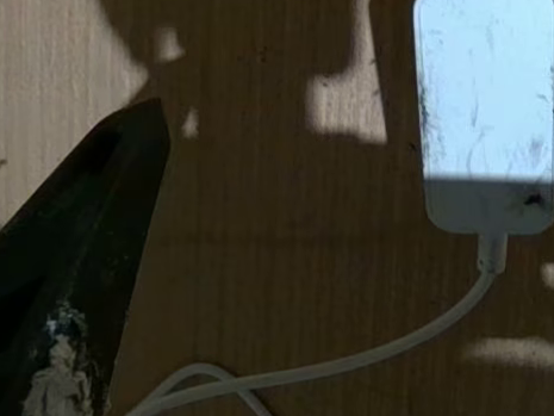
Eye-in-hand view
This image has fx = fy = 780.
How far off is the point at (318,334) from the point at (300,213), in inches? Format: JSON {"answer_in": 1.4}
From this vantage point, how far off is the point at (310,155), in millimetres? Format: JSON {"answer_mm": 218}
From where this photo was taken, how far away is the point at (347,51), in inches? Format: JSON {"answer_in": 8.2}
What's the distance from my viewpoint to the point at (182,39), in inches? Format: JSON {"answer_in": 8.7}
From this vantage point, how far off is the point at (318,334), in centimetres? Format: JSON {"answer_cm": 23.0}
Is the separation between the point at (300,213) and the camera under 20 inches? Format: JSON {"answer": true}
